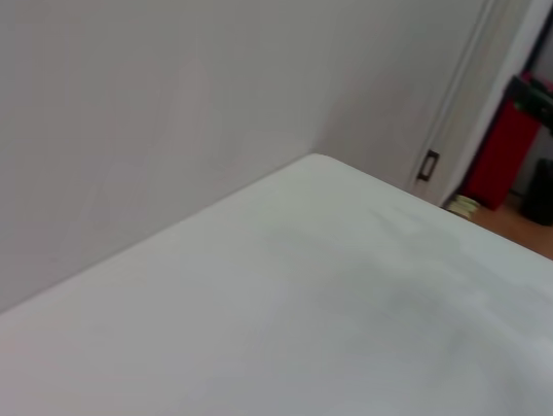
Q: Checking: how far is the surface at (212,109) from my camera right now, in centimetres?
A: 53.0cm
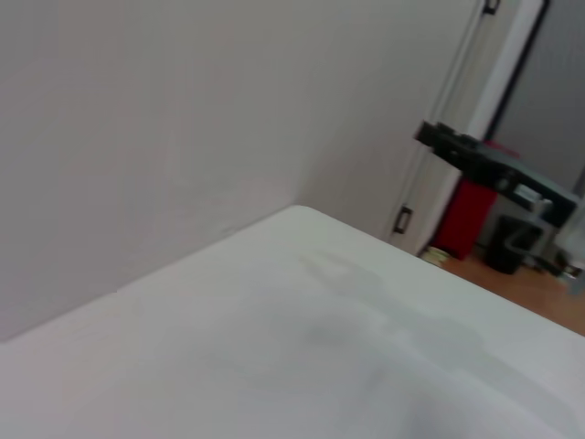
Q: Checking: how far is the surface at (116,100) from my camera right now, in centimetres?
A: 39.2cm
